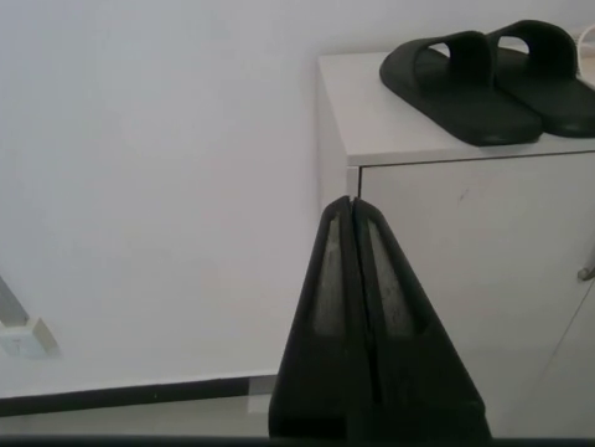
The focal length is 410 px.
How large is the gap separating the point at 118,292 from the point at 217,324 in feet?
0.666

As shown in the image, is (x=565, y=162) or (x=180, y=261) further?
(x=180, y=261)

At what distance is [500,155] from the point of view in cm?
30.5

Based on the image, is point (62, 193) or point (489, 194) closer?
point (489, 194)

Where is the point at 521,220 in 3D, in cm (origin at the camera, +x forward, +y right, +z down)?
(34.9, 20.0, -0.3)

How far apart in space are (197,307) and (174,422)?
0.346 metres

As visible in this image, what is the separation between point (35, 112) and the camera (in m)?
0.580

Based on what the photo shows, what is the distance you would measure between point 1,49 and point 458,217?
1.953ft

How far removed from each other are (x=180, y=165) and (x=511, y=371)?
0.564m

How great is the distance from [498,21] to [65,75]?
59.9 centimetres

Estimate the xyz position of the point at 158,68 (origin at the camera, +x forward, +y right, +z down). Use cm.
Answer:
(55.7, -18.9, -21.0)

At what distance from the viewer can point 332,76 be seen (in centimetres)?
45.5

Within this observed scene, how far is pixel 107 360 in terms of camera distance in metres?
0.892

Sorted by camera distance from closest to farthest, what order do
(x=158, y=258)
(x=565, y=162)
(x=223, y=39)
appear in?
(x=565, y=162) → (x=223, y=39) → (x=158, y=258)

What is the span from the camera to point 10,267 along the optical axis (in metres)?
0.730

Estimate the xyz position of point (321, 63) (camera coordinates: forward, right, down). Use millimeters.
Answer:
(506, 31, -200)

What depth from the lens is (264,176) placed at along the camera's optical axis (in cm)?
65.3

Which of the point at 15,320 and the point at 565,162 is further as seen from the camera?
the point at 15,320

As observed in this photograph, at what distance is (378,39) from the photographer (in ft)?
1.814

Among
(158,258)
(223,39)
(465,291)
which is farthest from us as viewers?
(158,258)

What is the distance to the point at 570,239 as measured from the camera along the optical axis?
1.218 feet

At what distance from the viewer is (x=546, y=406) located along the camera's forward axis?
59.2cm

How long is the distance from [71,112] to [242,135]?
0.240 m
